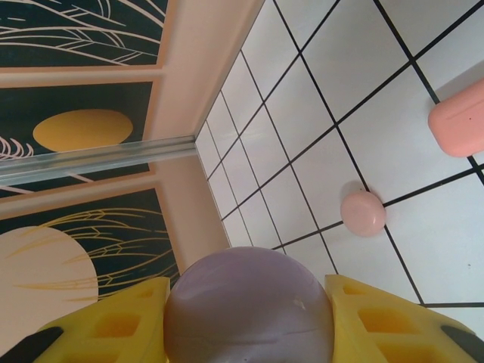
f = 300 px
Input: gripper aperture needed for the pale pink rounded case at x=362, y=212? Tell me briefly.
Output: It measures about 1.7 inches.
Input: how far away is the pale pink rounded case at x=362, y=212 from the camera in this shot
Tell me briefly.
Output: Roughly 11.8 inches from the viewpoint.
Input: Distance, the pale pink rounded case at x=362, y=212 to the rounded shell at x=249, y=314? Tell me briefly.
Output: It comes to 10.2 inches.
